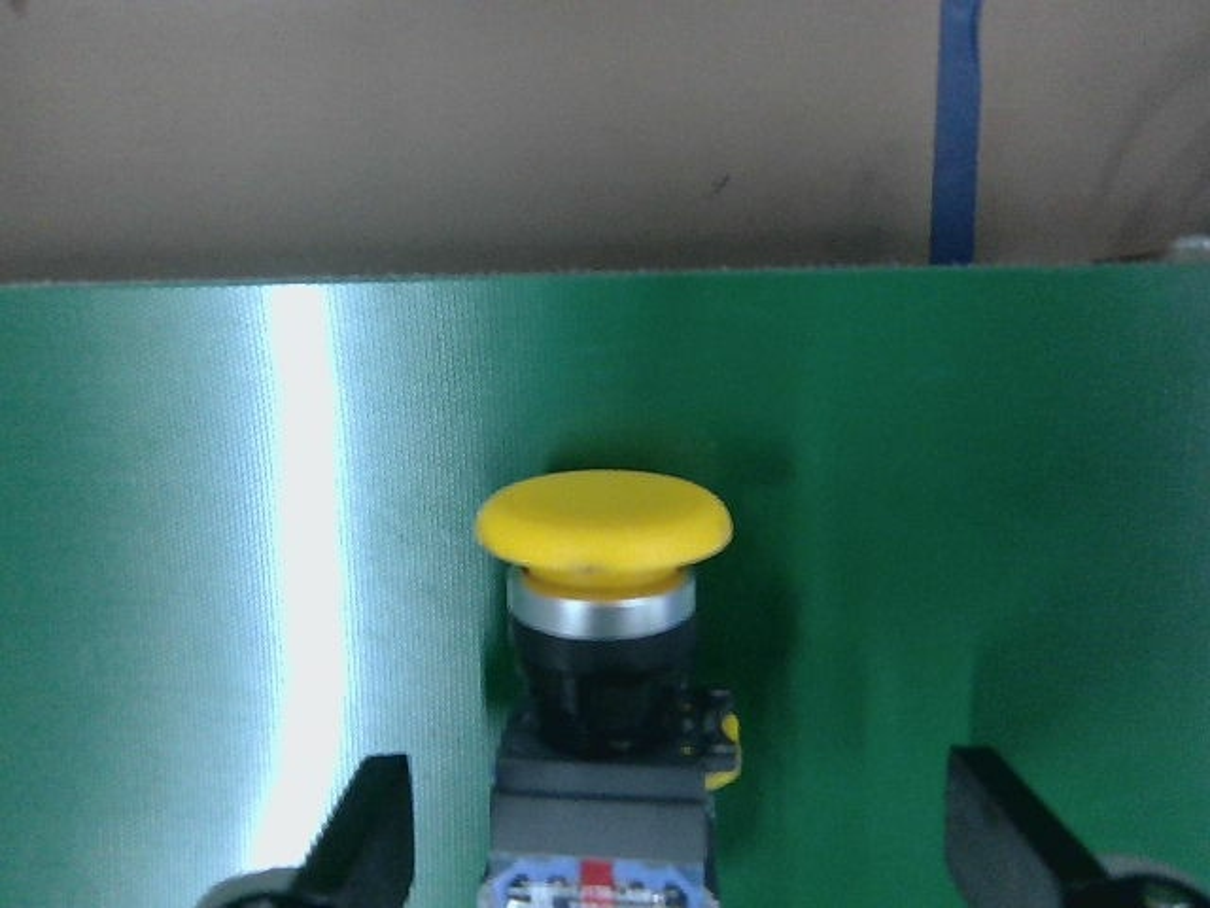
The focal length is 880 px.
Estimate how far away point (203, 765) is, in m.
0.170
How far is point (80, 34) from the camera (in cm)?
22.3
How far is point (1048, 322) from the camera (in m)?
0.146
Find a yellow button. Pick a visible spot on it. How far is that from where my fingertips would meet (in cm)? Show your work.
Where the fingertips would meet: pixel (673, 770), depth: about 16.0 cm
Yellow button: pixel (615, 534), depth: about 12.9 cm
Forward = object depth - fingertip depth = 12.9 - 16.0 = -3.1 cm
Right of the fingertips: about -1.1 cm
Down from the fingertips: about -4.6 cm
Distance = sqrt(forward^2 + right^2 + down^2) = sqrt((-3.1)^2 + (-1.1)^2 + (-4.6)^2) = 5.7 cm
